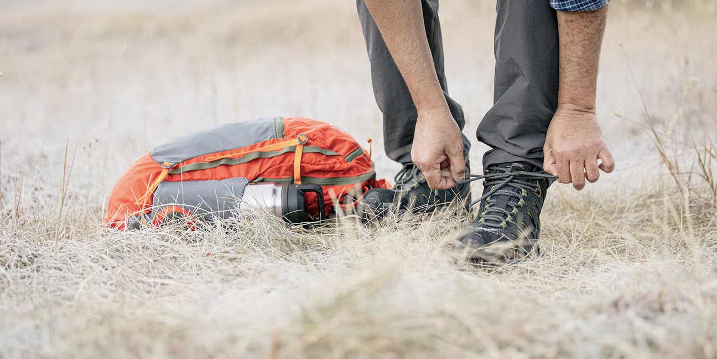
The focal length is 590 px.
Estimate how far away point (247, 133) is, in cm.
108.3
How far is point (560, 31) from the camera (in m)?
0.887
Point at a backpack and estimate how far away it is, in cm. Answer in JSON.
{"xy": [236, 167], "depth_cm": 106.2}
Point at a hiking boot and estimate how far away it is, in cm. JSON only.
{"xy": [409, 196], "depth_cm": 105.7}
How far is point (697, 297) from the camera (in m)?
0.609
